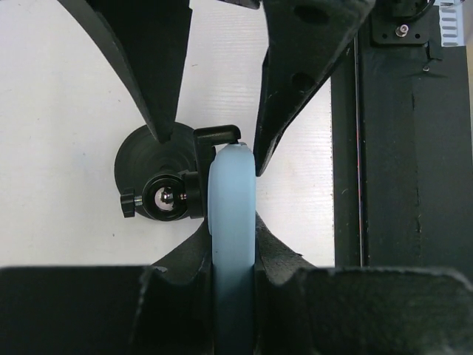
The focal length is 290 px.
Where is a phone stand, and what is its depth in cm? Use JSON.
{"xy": [144, 159], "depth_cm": 31.5}
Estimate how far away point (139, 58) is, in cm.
12.0
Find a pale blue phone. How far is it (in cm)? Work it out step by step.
Pixel: (233, 192)
Endpoints: (212, 248), (254, 248)
Size in the image = 254 − 212 = 42 px
Physical size ≈ 1.2 cm
Distance = focal length × physical size ÷ size in the image = 290 × 1.2 ÷ 42 = 8.3 cm
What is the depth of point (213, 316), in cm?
8.3
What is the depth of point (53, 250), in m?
0.34
